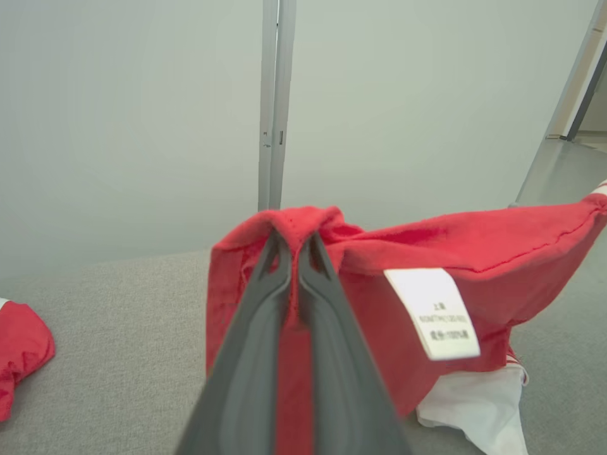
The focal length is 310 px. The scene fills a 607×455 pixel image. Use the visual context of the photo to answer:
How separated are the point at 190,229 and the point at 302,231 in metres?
0.79

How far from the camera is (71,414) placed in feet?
0.91

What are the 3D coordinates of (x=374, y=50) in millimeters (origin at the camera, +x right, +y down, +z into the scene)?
(176, -443, 760)

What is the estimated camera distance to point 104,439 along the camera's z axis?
26.4cm

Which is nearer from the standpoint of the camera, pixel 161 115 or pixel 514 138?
pixel 161 115

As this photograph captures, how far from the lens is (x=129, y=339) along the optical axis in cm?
35.5

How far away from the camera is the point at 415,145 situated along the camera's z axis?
0.96 meters

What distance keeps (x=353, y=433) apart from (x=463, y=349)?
60mm

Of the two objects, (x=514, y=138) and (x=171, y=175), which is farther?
(x=514, y=138)

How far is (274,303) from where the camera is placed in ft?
0.24

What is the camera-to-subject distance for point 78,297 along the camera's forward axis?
40.6 centimetres

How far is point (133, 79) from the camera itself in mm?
600

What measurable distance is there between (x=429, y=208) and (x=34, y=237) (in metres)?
1.17

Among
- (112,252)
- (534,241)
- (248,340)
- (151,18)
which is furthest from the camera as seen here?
(112,252)

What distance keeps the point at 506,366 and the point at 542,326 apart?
0.553 ft

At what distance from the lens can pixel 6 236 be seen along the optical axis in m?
0.66

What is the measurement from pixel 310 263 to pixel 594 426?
1.506ft

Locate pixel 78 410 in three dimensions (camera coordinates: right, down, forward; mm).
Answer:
(-217, 177, 280)

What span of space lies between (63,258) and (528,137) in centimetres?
150.1

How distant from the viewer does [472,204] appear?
1.16 m

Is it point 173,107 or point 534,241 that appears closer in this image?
point 534,241

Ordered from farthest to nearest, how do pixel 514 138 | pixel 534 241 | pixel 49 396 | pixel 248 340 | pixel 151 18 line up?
pixel 514 138
pixel 151 18
pixel 49 396
pixel 534 241
pixel 248 340

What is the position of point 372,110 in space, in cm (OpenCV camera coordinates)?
(18.9, -32.2, 84.5)
